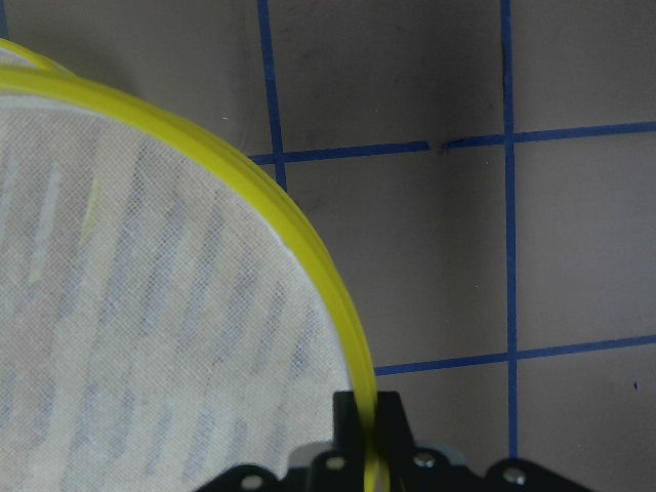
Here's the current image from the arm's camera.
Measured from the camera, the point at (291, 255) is 15.5 centimeters away.
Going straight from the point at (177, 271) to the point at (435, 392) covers 43.0 centimeters.
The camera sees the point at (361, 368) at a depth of 14.0 centimeters.
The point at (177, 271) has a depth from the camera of 16.0 centimeters.
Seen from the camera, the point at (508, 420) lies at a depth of 53.8 centimeters.
